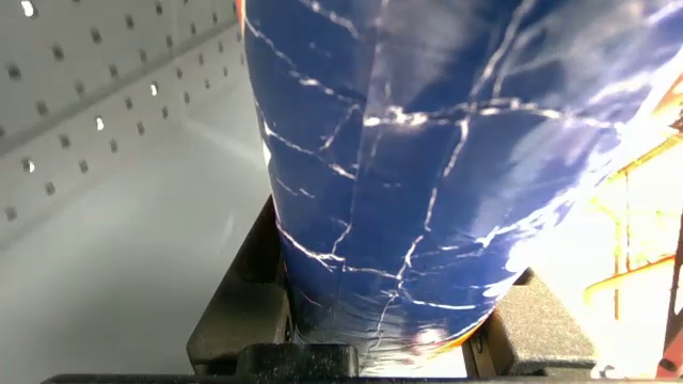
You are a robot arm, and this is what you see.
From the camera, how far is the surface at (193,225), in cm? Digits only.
22.9
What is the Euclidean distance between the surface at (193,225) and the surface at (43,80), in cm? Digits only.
11.7
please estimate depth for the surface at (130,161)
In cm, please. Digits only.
25.3
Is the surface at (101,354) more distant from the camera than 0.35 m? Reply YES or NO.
NO
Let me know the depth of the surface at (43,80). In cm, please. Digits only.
19.9
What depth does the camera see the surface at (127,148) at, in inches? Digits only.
10.2
